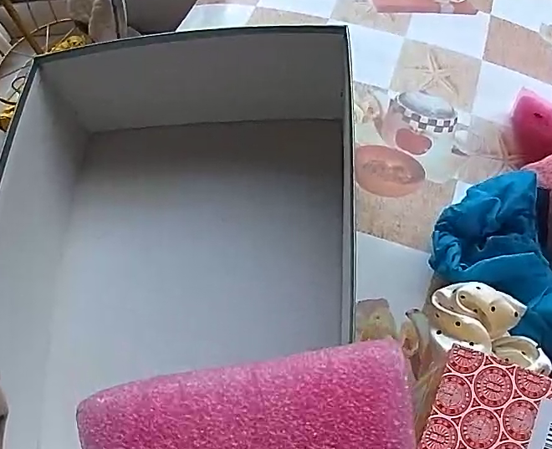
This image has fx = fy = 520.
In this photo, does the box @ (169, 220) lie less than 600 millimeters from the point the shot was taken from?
Yes.
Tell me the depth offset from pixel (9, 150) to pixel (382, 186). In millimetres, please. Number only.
66
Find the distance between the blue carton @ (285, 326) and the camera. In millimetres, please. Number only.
Not in the image.
